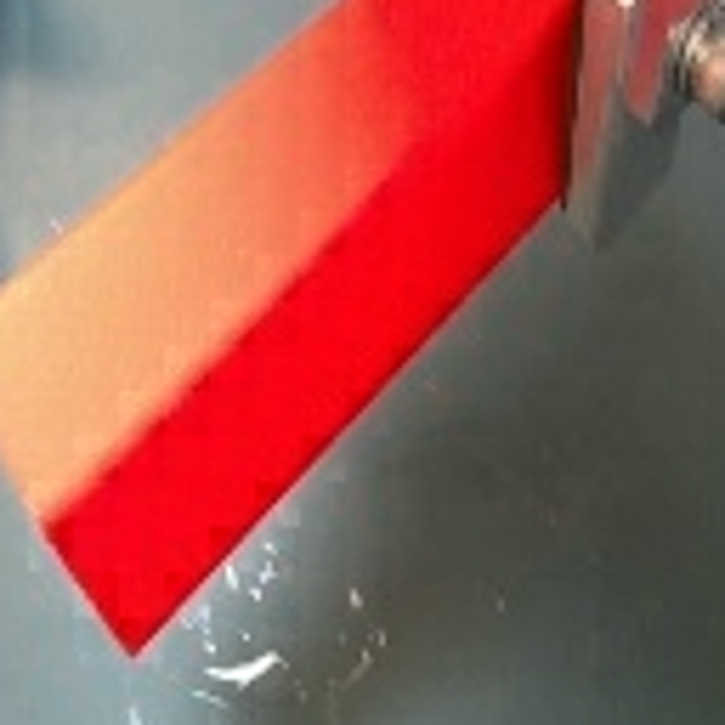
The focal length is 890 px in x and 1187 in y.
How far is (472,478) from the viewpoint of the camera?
0.204 meters

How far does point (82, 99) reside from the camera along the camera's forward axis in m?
0.254

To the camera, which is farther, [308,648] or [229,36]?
[229,36]

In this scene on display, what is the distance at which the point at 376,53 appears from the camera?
0.403 ft

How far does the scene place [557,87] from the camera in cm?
12.9

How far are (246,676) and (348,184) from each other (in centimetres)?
10.5

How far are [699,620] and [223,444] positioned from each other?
122 mm

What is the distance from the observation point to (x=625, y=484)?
200mm

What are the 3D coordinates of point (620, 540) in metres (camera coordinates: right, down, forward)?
(0.058, 0.030, 0.196)

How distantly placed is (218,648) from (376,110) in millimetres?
109

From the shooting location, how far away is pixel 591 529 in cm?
19.7

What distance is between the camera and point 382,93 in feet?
0.395

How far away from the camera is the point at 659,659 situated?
18.6 cm

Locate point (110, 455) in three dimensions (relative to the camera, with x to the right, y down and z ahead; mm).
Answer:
(-27, 7, 102)

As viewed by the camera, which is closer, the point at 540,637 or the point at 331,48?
the point at 331,48

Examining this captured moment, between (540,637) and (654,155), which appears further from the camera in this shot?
(540,637)

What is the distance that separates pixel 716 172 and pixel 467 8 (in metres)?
0.130

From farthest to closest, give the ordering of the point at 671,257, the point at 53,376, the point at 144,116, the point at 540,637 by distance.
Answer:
the point at 144,116 > the point at 671,257 > the point at 540,637 > the point at 53,376

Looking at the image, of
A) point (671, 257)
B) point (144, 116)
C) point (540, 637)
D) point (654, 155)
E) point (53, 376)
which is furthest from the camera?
point (144, 116)

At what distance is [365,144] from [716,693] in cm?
12.3

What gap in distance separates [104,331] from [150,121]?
0.497ft

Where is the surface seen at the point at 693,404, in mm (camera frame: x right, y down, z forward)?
(79, 8, 205)

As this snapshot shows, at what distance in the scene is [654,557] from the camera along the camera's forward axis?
19.3 centimetres
